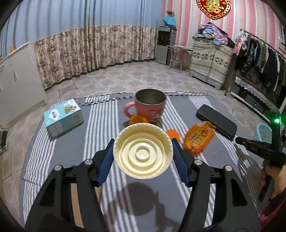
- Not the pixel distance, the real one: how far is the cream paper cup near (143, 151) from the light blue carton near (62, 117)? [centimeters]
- Roughly 23.0 centimeters.
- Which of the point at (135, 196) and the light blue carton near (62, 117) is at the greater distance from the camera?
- The light blue carton near (62, 117).
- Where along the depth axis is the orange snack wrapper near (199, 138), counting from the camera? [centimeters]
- Roughly 25.0 centimeters.
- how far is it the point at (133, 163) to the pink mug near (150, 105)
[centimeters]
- Roughly 15.8 centimeters.
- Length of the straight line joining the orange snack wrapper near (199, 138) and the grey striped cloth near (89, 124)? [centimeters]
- Roughly 28.9 centimeters.
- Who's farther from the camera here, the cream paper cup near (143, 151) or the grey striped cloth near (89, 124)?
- The grey striped cloth.
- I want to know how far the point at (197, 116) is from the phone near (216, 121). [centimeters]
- Roughly 6.4 centimeters.
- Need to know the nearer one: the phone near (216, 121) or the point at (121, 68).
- The phone near (216, 121).
